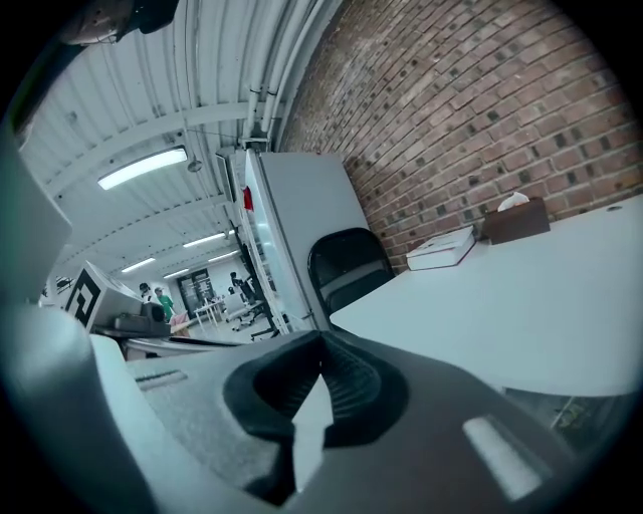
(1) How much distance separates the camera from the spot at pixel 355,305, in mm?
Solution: The depth is 400 mm.
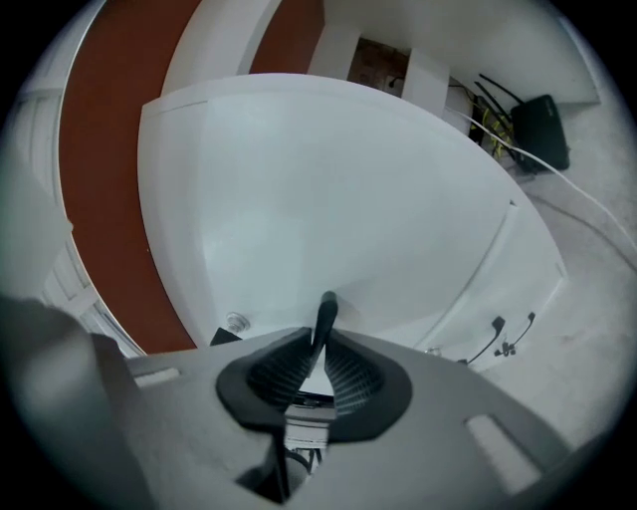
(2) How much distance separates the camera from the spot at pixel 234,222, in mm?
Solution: The depth is 79 mm.
